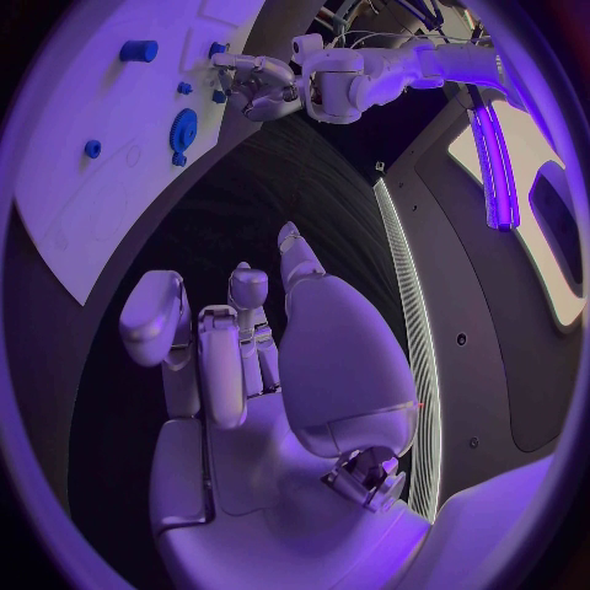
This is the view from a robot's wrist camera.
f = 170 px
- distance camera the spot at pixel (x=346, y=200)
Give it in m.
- 1.617 m, roughly.
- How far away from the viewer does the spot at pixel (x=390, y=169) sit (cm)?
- About 254.5 cm from the camera.
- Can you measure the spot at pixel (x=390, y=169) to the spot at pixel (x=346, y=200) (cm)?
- Roughly 201.8 cm in a straight line.
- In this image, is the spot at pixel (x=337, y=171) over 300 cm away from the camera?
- no
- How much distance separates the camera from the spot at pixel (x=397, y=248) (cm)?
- It's roughly 179.5 cm from the lens.
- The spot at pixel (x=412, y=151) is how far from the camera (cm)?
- That's 205.0 cm.
